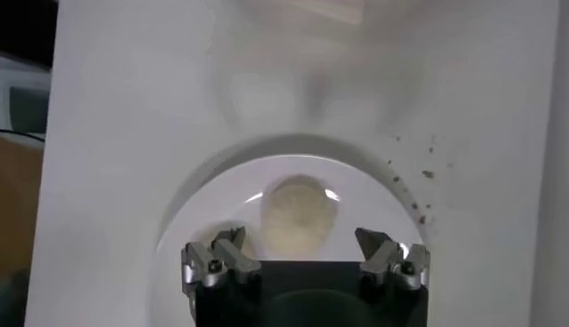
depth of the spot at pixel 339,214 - 34.1 cm
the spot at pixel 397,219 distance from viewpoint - 33.4 cm
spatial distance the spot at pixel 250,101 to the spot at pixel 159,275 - 21.7 cm
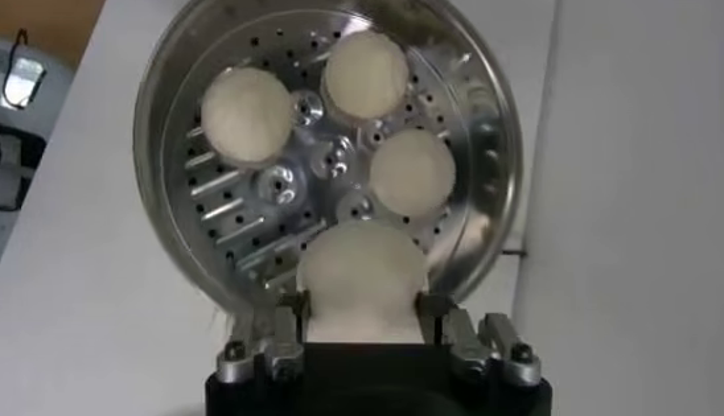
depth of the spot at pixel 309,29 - 39.7 cm
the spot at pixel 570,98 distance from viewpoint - 59.5 cm
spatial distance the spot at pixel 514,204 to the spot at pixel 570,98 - 31.8 cm
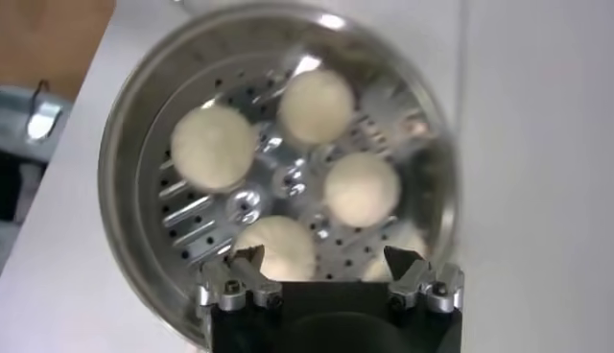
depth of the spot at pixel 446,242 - 29.2 cm
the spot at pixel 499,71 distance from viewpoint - 54.2 cm
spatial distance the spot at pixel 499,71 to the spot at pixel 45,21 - 150.0 cm
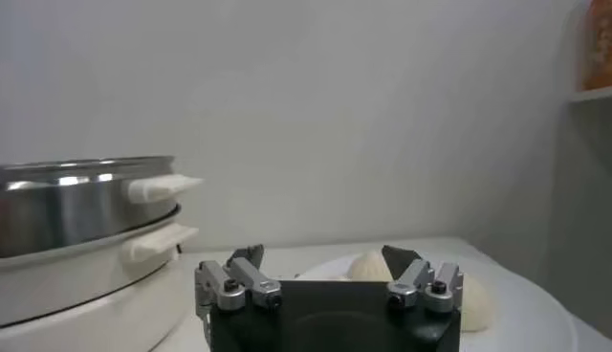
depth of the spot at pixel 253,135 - 64.6 cm
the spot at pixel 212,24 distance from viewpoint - 62.1 cm
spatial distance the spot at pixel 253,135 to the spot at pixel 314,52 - 20.7 cm
